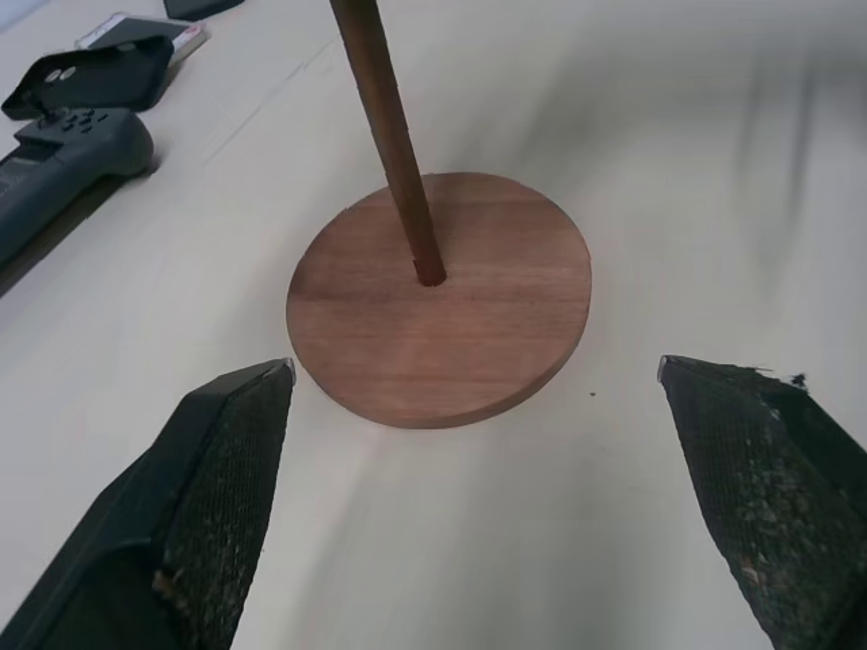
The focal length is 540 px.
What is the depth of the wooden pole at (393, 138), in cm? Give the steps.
True span: about 1.1 cm
Edge pixels: (375, 145), (408, 134)
Span in pixels = sqrt((408 - 375)^2 + (145 - 134)^2) = 35 px
Depth = focal length * true span / span in pixels = 540 * 1.1 / 35 = 17.0 cm
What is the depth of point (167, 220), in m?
0.321
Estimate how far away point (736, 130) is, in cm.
27.2
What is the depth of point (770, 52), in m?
0.302
